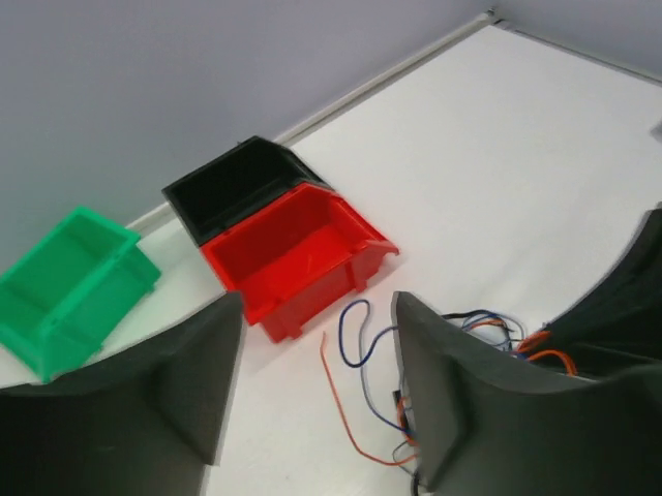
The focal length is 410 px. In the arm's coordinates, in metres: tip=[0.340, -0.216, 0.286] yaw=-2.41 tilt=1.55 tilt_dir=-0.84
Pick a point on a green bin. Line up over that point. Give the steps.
Green bin: at (79, 302)
Spot straight below the gripper: (381, 455)
Error right in the picture ≈ -0.302 m
Error up in the picture ≈ 0.142 m
Picture right, in the arm's axes = (cos(yaw), sin(yaw)) = (cos(-2.41), sin(-2.41)) = (-0.744, -0.668)
Picture up, in the arm's axes = (-sin(yaw), cos(yaw)) = (0.668, -0.744)
Move = error right × picture right + error up × picture up = -0.302 × (-0.744, -0.668) + 0.142 × (0.668, -0.744) = (0.320, 0.096) m
Target = tip + move = (0.340, -0.216) + (0.320, 0.096) = (0.660, -0.120) m
Distance to move = √(0.320² + 0.096²) = 0.334 m
Already lined up (within 0.02 m)? 0.334 ≥ 0.02, so no
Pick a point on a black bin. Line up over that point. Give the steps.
Black bin: at (221, 193)
Spot straight below the gripper: (381, 455)
Error right in the picture ≈ -0.187 m
Error up in the picture ≈ 0.321 m
Picture right, in the arm's axes = (cos(yaw), sin(yaw)) = (cos(-2.41), sin(-2.41)) = (-0.744, -0.668)
Picture up, in the arm's axes = (-sin(yaw), cos(yaw)) = (0.668, -0.744)
Move = error right × picture right + error up × picture up = -0.187 × (-0.744, -0.668) + 0.321 × (0.668, -0.744) = (0.354, -0.114) m
Target = tip + move = (0.340, -0.216) + (0.354, -0.114) = (0.694, -0.330) m
Distance to move = √(0.354² + (-0.114)²) = 0.372 m
Already lined up (within 0.02 m)? 0.372 ≥ 0.02, so no
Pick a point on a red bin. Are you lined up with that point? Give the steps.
Red bin: at (306, 250)
Spot straight below the gripper: (381, 455)
Error right in the picture ≈ -0.074 m
Error up in the picture ≈ 0.234 m
Picture right, in the arm's axes = (cos(yaw), sin(yaw)) = (cos(-2.41), sin(-2.41)) = (-0.744, -0.668)
Picture up, in the arm's axes = (-sin(yaw), cos(yaw)) = (0.668, -0.744)
Move = error right × picture right + error up × picture up = -0.074 × (-0.744, -0.668) + 0.234 × (0.668, -0.744) = (0.211, -0.125) m
Target = tip + move = (0.340, -0.216) + (0.211, -0.125) = (0.551, -0.341) m
Distance to move = √(0.211² + (-0.125)²) = 0.245 m
Lined up (within 0.02 m)? 0.245 ≥ 0.02, so no
